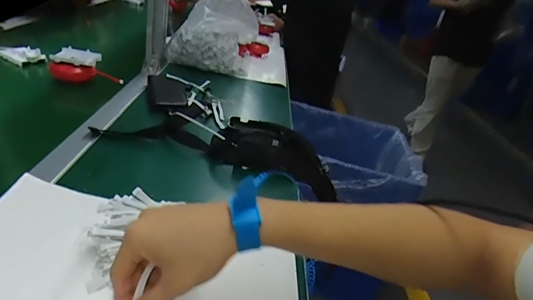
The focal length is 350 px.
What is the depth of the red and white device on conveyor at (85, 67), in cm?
78.9
